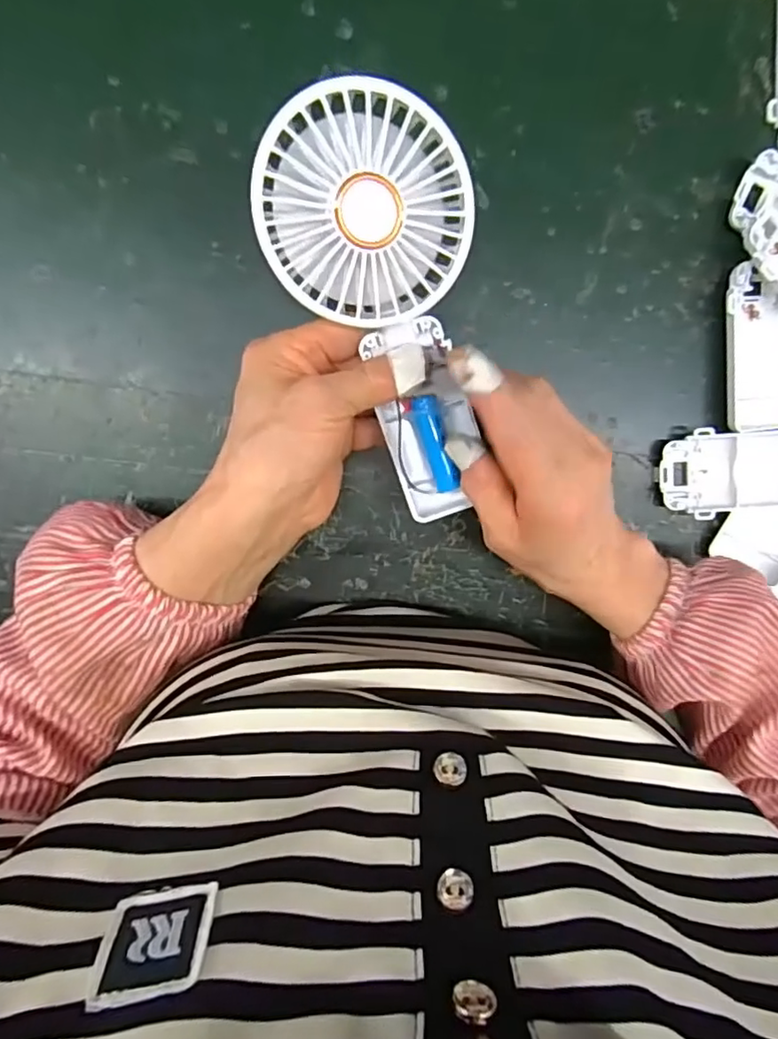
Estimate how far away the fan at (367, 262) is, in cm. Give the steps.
Endpoints: (403, 87), (415, 520)
Physical size ≈ 19.2 cm
Apparent size = √((415 - 403)² + (520 - 87)²) = 433 px
Focal length ≈ 590 px
Distance = focal length · physical size / apparent size = 590 · 19.2 / 433 = 26.2 cm
